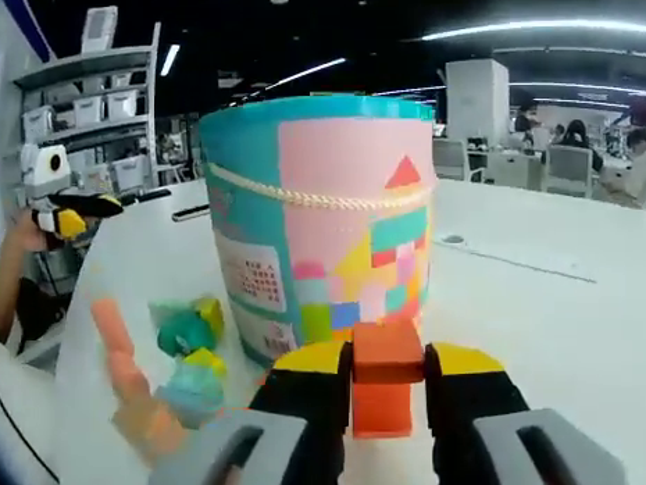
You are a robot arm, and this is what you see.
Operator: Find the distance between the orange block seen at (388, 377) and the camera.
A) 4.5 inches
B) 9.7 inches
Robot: A)
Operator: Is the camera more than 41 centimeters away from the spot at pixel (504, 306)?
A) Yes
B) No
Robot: B)
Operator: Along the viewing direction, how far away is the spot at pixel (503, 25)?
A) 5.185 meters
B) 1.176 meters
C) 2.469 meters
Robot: C)
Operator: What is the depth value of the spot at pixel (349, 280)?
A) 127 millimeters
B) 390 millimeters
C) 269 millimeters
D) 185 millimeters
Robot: D)
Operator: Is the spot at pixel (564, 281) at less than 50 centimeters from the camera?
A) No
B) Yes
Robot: B)
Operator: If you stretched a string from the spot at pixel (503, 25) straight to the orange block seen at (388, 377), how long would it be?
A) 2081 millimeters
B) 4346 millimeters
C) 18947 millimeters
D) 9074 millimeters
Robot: B)
